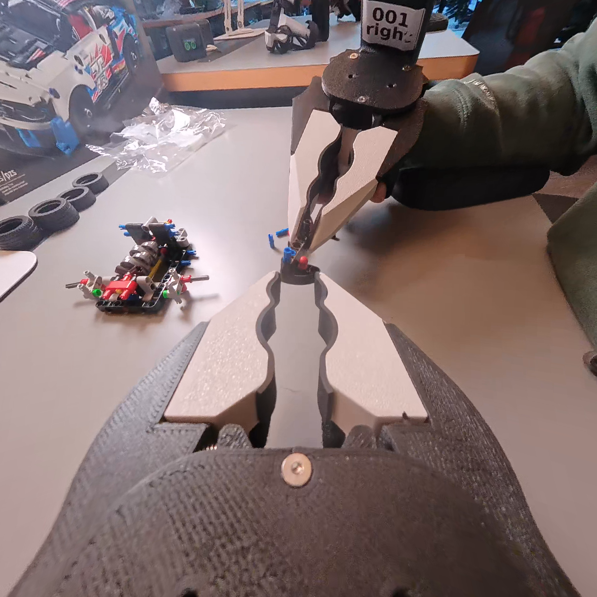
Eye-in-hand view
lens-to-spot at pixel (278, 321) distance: 208 millimetres
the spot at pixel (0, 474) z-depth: 153 millimetres
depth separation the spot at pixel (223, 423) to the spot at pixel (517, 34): 642 millimetres
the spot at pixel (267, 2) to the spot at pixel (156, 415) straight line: 5652 millimetres
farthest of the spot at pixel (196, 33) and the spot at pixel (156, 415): the spot at pixel (196, 33)
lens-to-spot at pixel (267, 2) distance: 3649 millimetres
